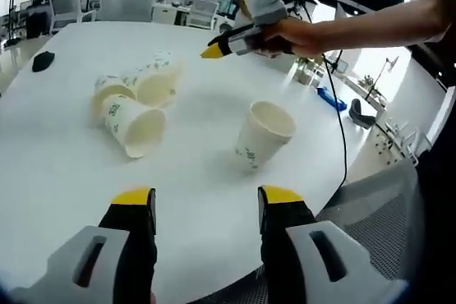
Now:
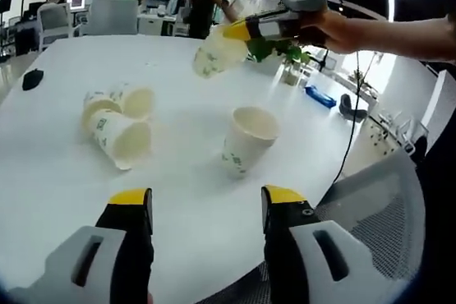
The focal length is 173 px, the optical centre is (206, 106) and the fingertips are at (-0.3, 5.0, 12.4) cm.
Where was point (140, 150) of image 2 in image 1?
[152, 138]
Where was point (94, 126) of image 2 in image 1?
[106, 112]
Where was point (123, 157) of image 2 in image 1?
[135, 144]
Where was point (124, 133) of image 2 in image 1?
[137, 120]
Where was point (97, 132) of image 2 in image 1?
[108, 117]
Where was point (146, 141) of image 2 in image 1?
[159, 129]
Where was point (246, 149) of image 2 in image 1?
[260, 144]
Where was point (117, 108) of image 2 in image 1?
[130, 94]
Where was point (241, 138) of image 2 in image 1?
[257, 133]
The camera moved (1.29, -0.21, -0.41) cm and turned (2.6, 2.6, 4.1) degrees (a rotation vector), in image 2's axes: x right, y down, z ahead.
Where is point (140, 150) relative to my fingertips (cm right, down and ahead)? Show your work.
Match in image 1: (152, 138)
Lens distortion: small
With the camera's turn undone = (152, 138) rotated by (-2.6, -2.6, -4.1) degrees = (145, 151)
Parallax in x = 145 - 140 = 5 px, too small to triangulate
Depth by eye ~ 23.2 cm
Right of the camera ~ -9.7 cm
Down from the camera ~ 6.4 cm
Offset = (right, down, depth) - fingertips = (-9.7, 6.4, 23.2) - (-0.3, 5.0, 12.4) = (-9.4, 1.4, 10.8) cm
Between the fingers? no
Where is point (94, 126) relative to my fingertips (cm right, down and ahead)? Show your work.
Match in image 1: (106, 112)
Lens distortion: too large to triangulate
Depth by eye ~ 21.3 cm
Right of the camera ~ -16.3 cm
Down from the camera ~ 2.9 cm
Offset = (right, down, depth) - fingertips = (-16.3, 2.9, 21.3) - (-0.3, 5.0, 12.4) = (-16.0, -2.1, 8.9) cm
Between the fingers? no
